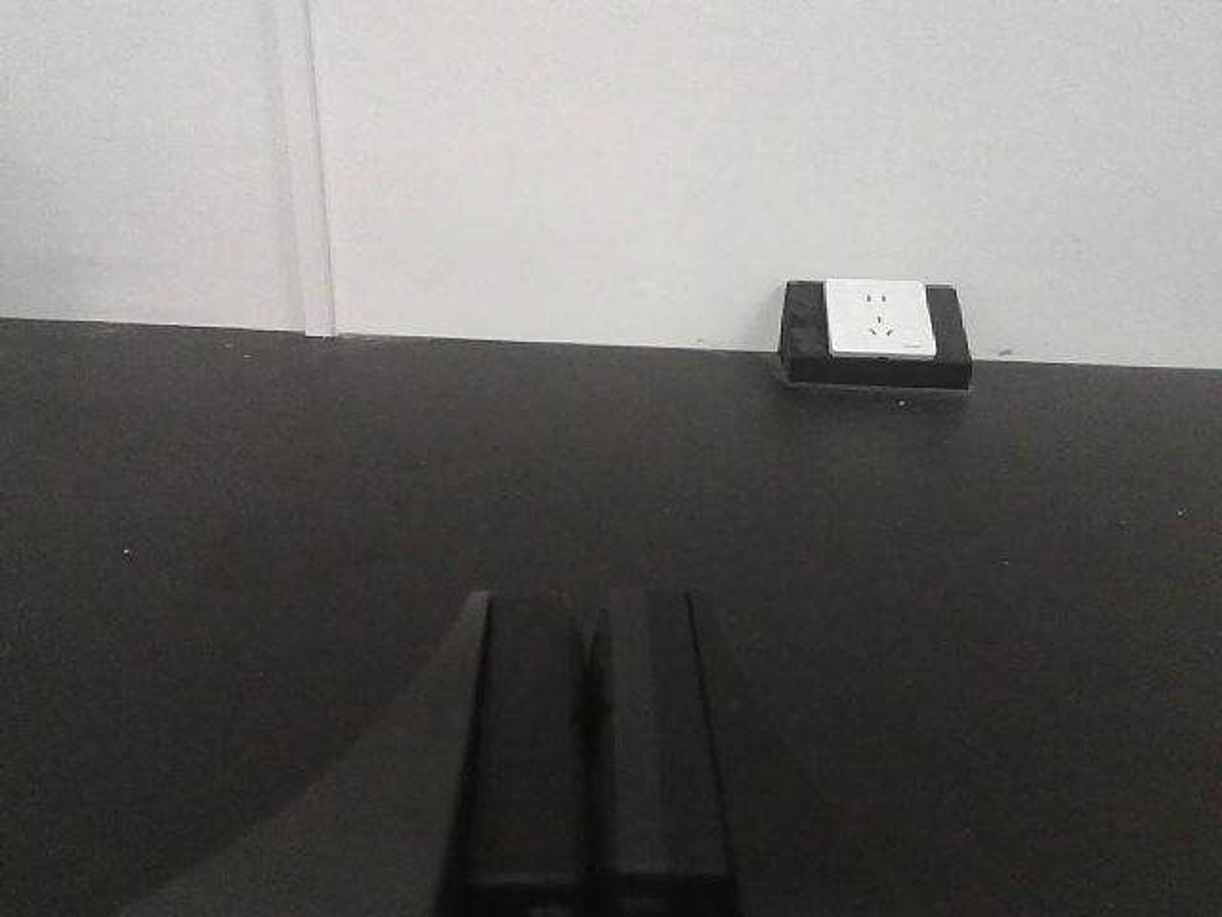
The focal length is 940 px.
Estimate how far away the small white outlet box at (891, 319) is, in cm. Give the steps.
Physical size ≈ 8.5 cm
Edge pixels: (828, 317), (931, 321)
Apparent size = √((931 - 828)² + (321 - 317)²) = 103 px
Depth = focal length × physical size / apparent size = 940 × 8.5 / 103 = 77.6 cm
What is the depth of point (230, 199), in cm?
82.2
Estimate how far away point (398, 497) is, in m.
0.559
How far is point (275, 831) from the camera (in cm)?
7.2
